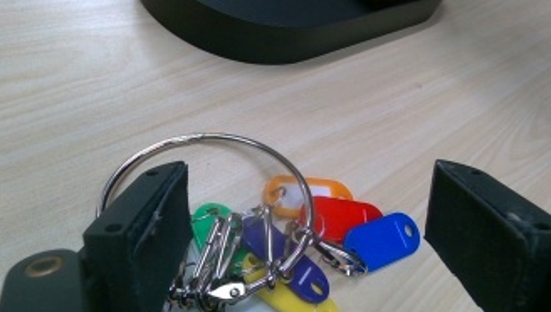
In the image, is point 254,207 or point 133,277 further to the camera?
point 254,207

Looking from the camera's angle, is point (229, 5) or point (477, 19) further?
point (477, 19)

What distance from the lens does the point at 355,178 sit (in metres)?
0.201

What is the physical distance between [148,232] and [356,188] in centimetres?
14.2

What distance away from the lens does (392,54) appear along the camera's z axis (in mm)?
281

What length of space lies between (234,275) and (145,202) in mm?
73

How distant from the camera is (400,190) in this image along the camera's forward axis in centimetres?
20.7

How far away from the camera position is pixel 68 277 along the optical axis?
62 millimetres

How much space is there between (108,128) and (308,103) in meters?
0.113

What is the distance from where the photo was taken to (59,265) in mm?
65

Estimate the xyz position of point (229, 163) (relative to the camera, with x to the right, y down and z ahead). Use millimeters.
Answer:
(-23, 4, 182)

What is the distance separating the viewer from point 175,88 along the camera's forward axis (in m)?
0.198

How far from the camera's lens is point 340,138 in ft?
0.704

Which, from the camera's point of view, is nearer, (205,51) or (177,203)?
(177,203)

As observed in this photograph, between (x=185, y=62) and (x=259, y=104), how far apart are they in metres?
0.049

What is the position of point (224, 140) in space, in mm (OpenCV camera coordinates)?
(-27, -8, 189)

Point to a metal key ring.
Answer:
[204, 138]

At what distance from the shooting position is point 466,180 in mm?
86
